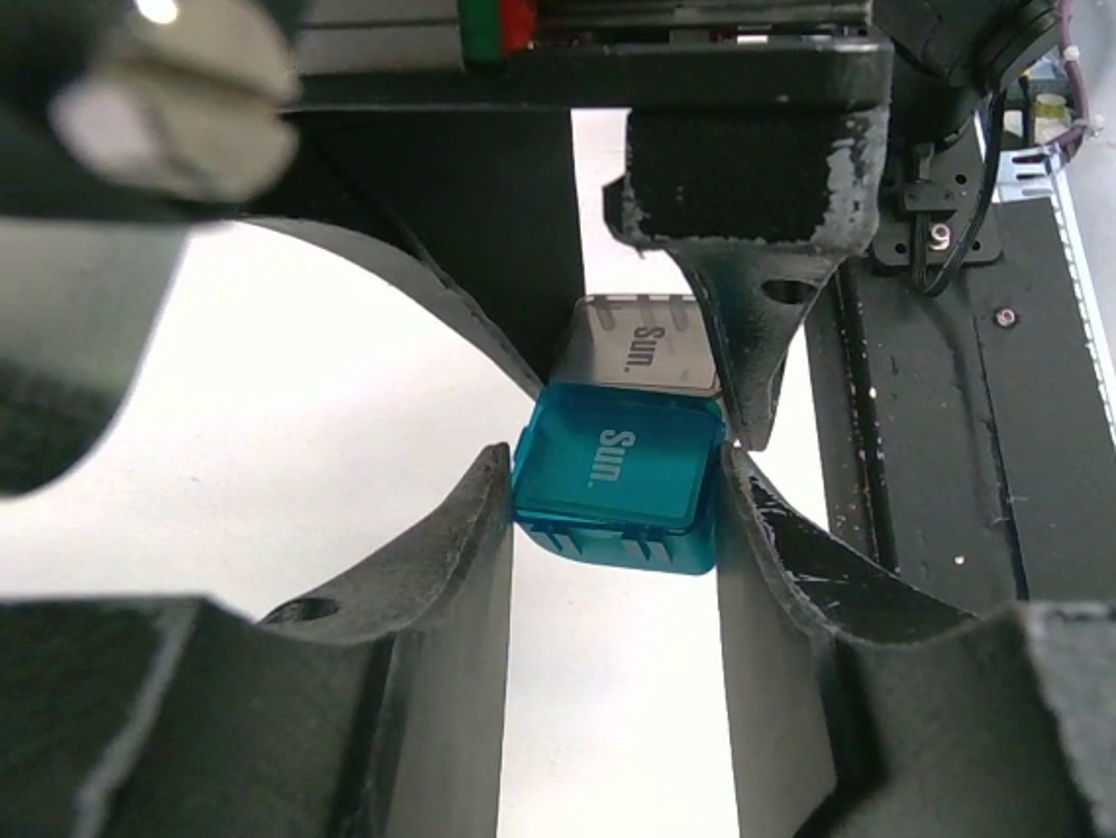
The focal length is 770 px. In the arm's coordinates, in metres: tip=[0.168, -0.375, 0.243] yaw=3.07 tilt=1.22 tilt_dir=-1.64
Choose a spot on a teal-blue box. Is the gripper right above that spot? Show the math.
Teal-blue box: pixel (612, 460)
Where the gripper would land: (624, 464)
Gap right in the image ~ -0.002 m
Gap up in the image ~ 0.001 m
Image right, in the arm's axes = (cos(yaw), sin(yaw)) = (cos(3.07), sin(3.07)) = (-0.997, 0.072)
Image up, in the arm's axes = (-sin(yaw), cos(yaw)) = (-0.072, -0.997)
Move = gap right * image right + gap up * image up = -0.002 * (-0.997, 0.072) + 0.001 * (-0.072, -0.997) = (0.002, -0.001) m
Target = tip + move = (0.168, -0.375) + (0.002, -0.001) = (0.170, -0.376) m
Length of the move = sqrt(0.002**2 + (-0.001)**2) = 0.002 m
Lined up (within 0.02 m)? 0.002 < 0.02, so yes
